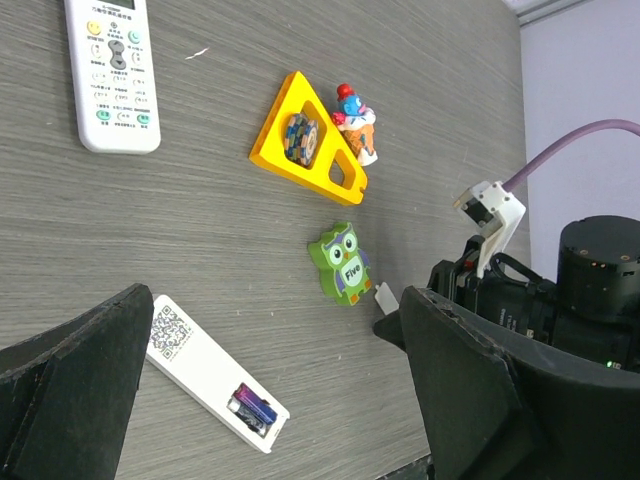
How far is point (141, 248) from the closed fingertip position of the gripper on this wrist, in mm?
173

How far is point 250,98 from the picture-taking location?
0.360 meters

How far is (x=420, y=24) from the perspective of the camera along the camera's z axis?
57.2 cm

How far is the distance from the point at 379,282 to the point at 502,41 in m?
0.559

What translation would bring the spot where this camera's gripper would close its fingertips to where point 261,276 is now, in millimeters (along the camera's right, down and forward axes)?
(-36, 11, 206)

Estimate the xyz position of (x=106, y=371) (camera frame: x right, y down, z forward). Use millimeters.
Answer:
(-53, 33, 104)

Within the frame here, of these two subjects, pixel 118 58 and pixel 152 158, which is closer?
pixel 118 58

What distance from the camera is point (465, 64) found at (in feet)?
2.163

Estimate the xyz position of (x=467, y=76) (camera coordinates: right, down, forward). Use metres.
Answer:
(0.220, -0.245, 0.660)

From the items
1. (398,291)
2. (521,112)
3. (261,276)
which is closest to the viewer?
(261,276)

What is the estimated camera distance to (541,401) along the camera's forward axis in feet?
0.242

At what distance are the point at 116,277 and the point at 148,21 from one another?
0.183 meters

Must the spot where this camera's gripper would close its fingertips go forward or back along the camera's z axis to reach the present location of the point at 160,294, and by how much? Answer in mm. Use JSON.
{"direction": "forward", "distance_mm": 142}

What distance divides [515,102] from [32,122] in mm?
777

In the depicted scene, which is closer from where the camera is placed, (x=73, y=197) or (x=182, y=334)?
(x=73, y=197)

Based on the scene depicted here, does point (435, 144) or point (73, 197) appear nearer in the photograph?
point (73, 197)

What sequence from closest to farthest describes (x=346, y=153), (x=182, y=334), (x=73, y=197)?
(x=73, y=197) → (x=182, y=334) → (x=346, y=153)

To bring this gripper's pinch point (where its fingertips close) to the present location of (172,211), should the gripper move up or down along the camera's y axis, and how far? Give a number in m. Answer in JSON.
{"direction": "up", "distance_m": 0.039}

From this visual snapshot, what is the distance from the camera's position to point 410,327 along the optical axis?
144 mm

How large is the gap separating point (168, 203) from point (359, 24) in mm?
314

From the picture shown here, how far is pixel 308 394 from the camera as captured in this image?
38.3 cm

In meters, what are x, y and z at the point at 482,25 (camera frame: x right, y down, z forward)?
(0.262, -0.347, 0.714)

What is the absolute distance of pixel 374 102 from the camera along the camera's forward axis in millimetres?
486

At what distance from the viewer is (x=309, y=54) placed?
41.6 centimetres

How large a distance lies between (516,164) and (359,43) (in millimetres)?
429

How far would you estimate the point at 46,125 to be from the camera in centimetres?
24.7

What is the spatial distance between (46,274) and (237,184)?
0.153 m
